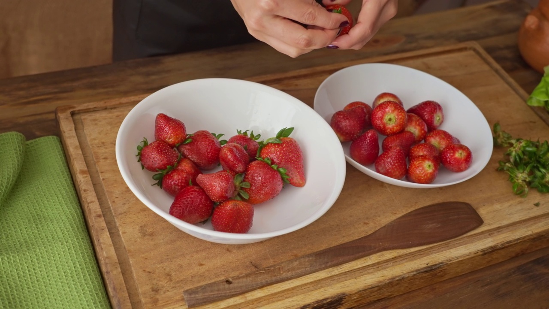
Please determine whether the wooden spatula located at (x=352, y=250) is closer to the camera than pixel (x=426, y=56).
Yes.
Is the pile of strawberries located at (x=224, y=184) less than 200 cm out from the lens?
Yes.
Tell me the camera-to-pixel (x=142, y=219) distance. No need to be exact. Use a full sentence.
From the lens, pixel (x=142, y=219) is about 71 cm away.
